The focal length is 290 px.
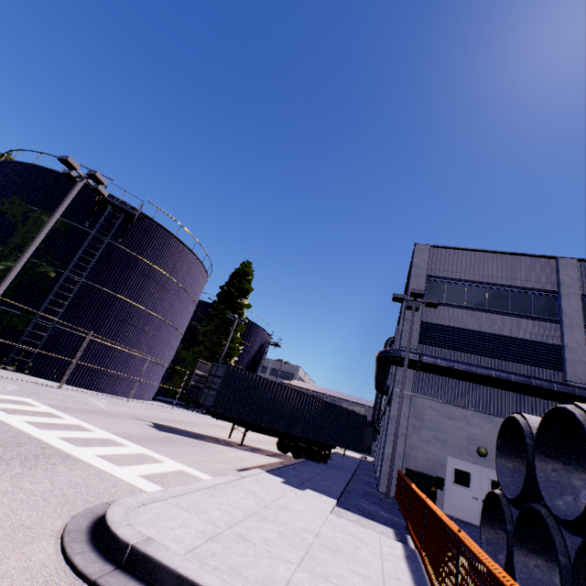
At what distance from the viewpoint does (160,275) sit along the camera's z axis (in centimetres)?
2239

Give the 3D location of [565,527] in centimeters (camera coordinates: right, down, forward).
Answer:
(452, 390, 486)

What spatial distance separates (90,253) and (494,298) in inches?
1009

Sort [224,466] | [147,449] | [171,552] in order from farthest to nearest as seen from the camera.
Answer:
[224,466], [147,449], [171,552]

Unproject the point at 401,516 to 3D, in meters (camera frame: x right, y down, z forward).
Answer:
(3.94, 8.14, 10.65)

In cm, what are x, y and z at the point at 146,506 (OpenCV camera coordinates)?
(-234, 340, 466)

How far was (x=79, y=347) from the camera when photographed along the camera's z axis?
18172 mm

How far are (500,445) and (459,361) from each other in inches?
327

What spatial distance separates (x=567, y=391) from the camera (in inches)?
535

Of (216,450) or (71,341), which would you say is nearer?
(216,450)

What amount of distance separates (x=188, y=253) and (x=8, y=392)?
15.4 m

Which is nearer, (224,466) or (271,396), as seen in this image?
(224,466)

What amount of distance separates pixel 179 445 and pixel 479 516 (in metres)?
13.9

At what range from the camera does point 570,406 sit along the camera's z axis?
514 cm

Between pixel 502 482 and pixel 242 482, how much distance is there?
6603 millimetres

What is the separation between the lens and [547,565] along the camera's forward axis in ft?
19.4

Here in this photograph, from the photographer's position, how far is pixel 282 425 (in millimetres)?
16734

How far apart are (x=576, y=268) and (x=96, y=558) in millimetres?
23702

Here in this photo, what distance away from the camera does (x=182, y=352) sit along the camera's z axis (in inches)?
1312

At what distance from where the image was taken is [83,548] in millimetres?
3520

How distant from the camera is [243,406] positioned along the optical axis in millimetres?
15633

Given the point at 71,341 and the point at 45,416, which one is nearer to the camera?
the point at 45,416

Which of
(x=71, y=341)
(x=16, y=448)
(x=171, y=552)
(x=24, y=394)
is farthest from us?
(x=71, y=341)
